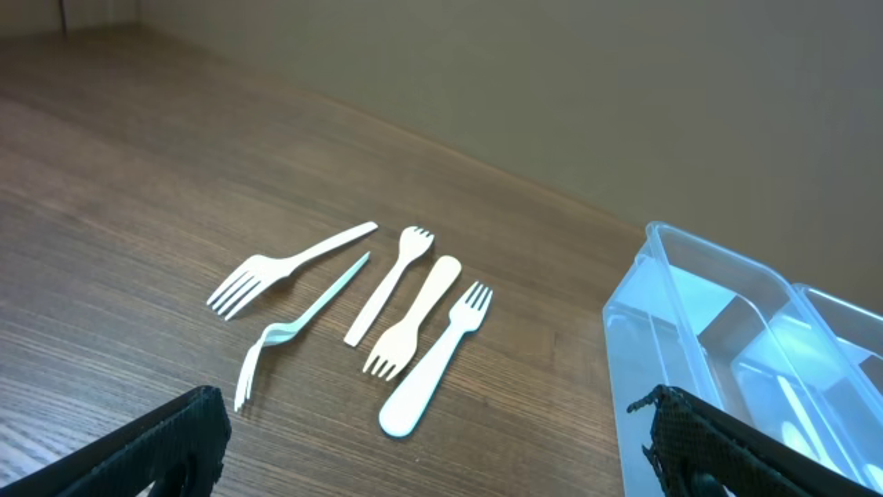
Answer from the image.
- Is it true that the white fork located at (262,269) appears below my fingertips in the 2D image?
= no
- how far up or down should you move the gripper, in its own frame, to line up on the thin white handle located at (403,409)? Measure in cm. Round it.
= down by 14
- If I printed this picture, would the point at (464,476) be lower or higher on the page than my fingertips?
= lower
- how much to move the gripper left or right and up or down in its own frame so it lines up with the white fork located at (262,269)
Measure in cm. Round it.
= left by 13, then down by 8
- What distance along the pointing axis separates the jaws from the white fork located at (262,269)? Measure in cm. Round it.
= 20
